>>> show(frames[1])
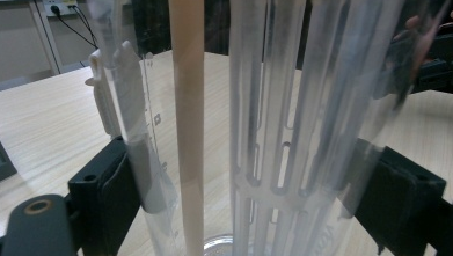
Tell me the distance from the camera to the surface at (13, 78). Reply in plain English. That's 118.7 centimeters.
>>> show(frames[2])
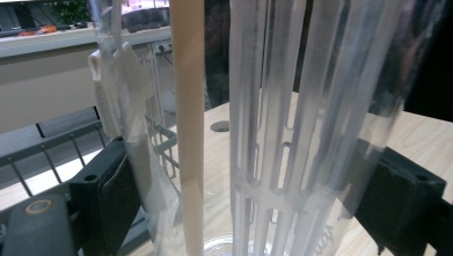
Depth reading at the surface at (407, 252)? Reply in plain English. Depth: 7.2 centimeters.
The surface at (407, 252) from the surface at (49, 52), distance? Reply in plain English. About 151.2 centimeters, straight-line.
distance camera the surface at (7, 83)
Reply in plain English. 113.0 centimeters or so.
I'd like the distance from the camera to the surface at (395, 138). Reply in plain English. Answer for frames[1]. Around 26.1 centimeters.
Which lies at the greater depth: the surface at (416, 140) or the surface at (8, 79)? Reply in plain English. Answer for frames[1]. The surface at (8, 79) is further away.
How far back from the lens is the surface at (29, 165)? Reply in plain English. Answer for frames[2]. 145.8 centimeters.
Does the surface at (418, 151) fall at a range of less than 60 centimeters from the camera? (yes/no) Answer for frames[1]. yes
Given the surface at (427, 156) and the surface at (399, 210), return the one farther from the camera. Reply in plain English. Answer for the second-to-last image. The surface at (427, 156) sits farther back.
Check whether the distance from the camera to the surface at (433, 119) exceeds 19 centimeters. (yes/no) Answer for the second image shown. yes
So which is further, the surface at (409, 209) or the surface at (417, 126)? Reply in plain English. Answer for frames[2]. It's the surface at (417, 126).
